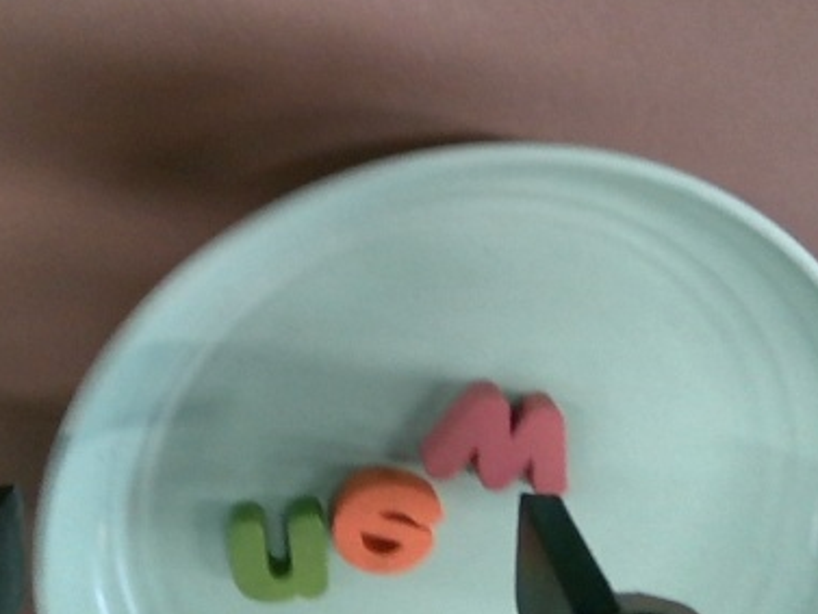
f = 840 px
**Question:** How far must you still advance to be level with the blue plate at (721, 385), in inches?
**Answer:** 1.6 in

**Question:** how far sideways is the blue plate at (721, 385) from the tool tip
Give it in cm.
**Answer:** right: 10.6 cm

